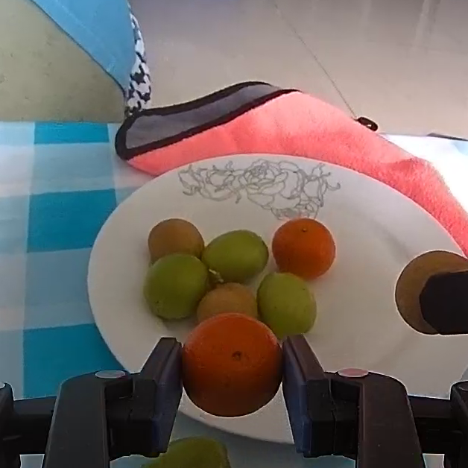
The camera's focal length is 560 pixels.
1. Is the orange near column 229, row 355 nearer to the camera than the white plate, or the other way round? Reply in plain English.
The orange is the nearer one.
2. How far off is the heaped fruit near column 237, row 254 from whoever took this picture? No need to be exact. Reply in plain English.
Somewhere near 27 cm.
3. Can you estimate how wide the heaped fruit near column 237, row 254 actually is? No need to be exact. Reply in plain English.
3 cm, roughly.
